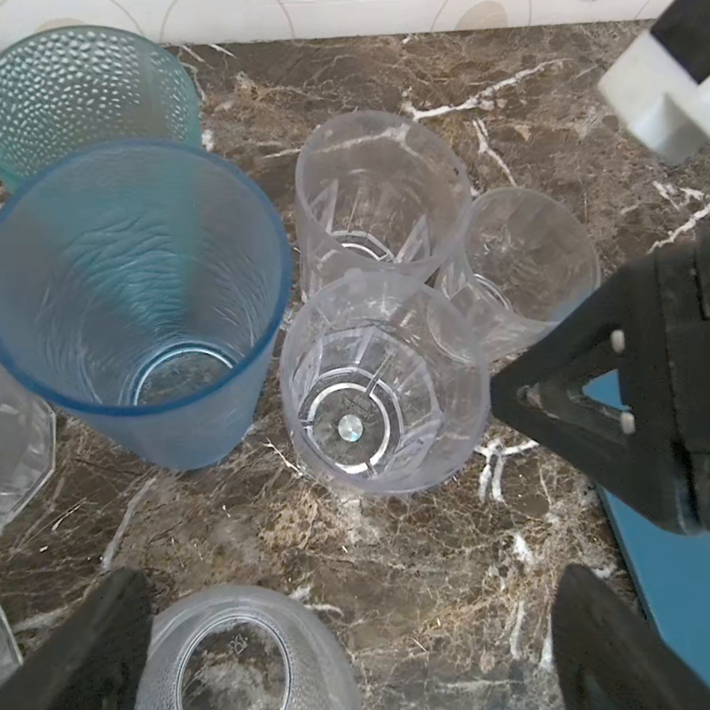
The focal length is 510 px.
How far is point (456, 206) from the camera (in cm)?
24.7
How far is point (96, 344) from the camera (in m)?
0.21
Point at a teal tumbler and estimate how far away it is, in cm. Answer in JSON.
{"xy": [81, 85], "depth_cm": 21.9}
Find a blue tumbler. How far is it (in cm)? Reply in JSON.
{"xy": [136, 260], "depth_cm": 20.4}
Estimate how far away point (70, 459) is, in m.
0.25
